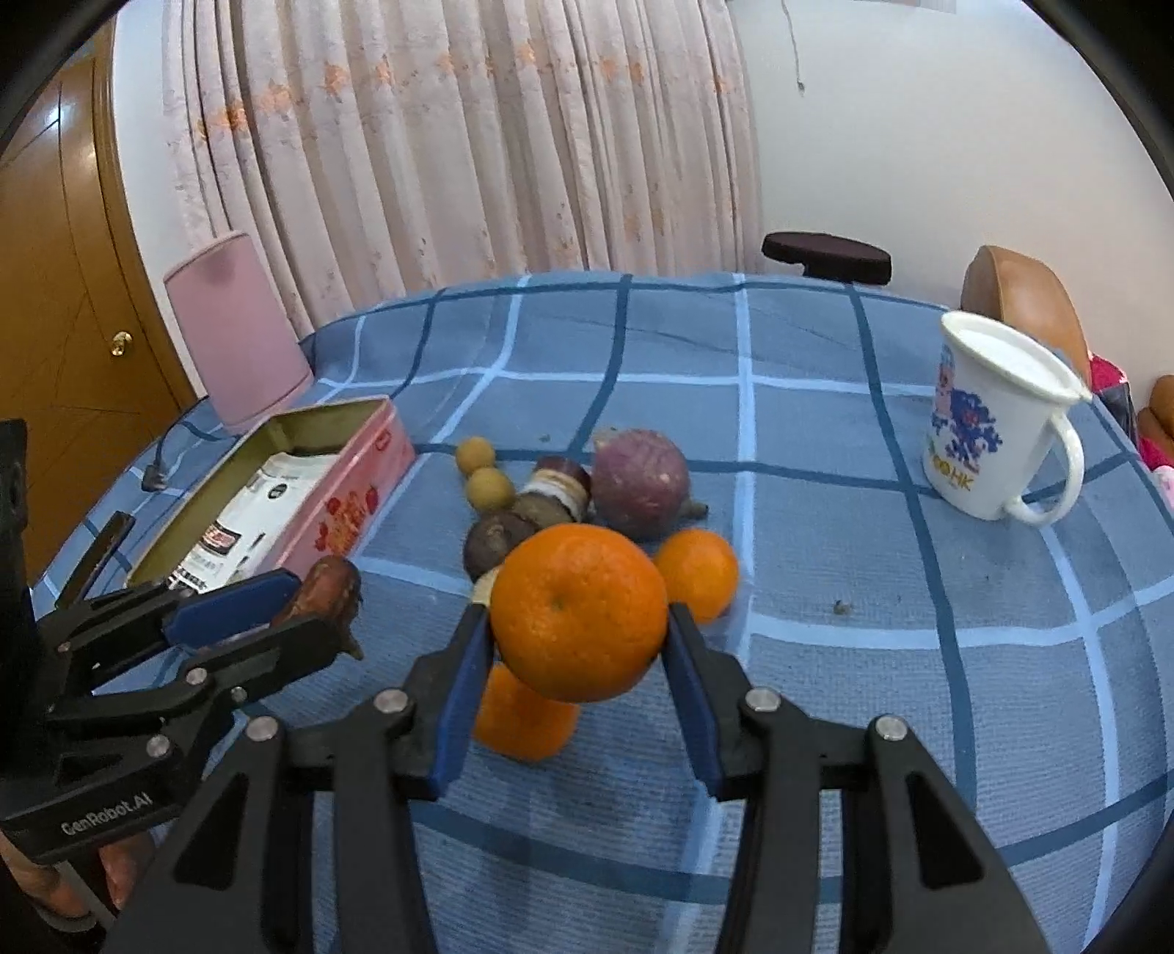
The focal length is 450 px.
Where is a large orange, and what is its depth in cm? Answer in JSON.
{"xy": [580, 601], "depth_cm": 10.0}
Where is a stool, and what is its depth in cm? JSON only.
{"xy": [825, 256], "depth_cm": 145.9}
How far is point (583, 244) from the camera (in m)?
1.36
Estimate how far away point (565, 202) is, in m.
1.20
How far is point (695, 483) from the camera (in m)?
0.24
